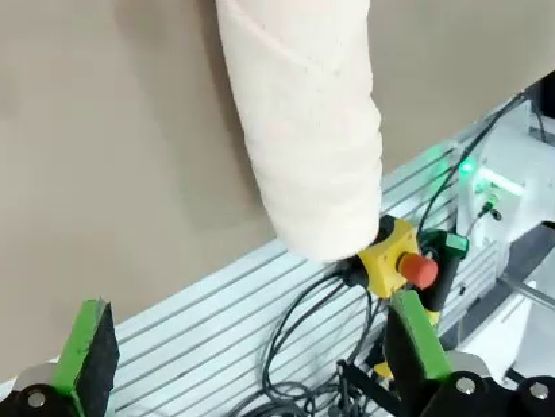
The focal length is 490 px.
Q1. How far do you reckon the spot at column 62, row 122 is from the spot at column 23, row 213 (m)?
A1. 0.054

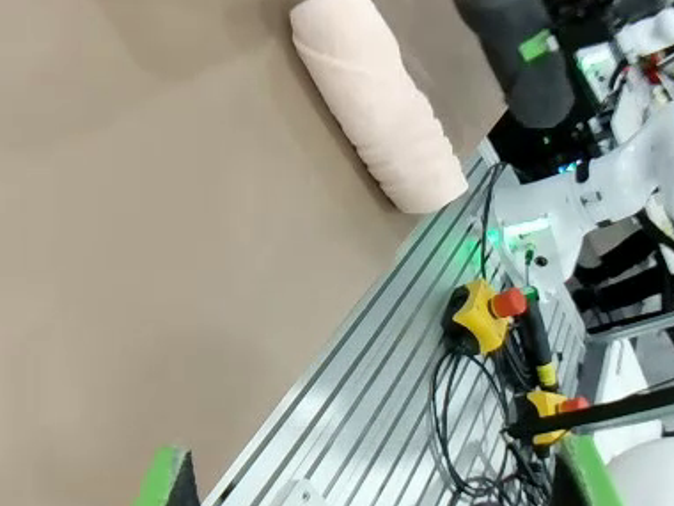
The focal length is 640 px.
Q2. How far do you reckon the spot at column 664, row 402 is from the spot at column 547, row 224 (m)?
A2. 0.413

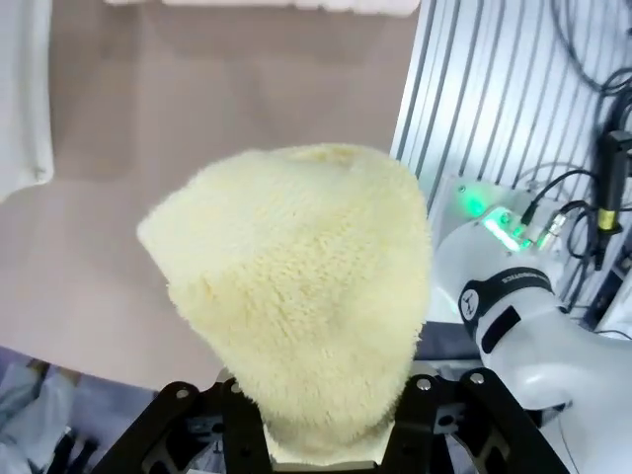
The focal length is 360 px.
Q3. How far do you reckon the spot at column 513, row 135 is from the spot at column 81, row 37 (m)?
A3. 0.502

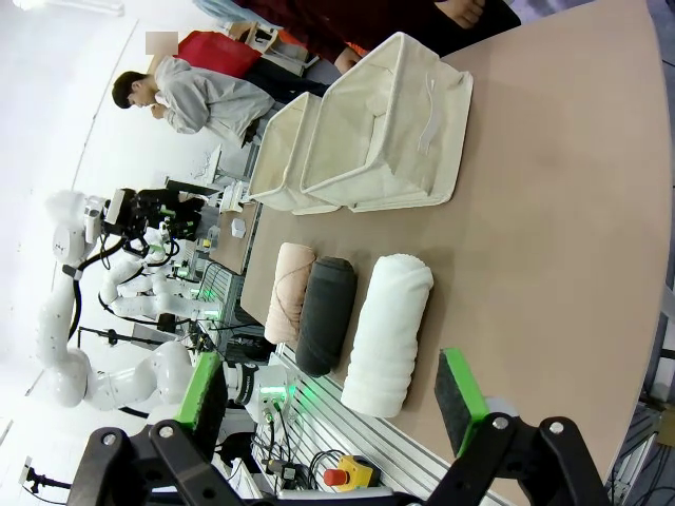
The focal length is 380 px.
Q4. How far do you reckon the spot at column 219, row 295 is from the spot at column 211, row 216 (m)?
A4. 0.890

